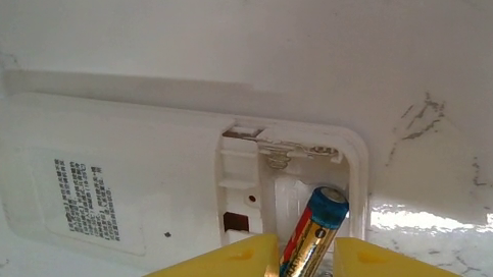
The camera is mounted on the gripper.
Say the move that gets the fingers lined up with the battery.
Move 0.6 cm to the right and 0.3 cm up to align with the battery.

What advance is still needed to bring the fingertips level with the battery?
The battery is 1.4 cm ahead.

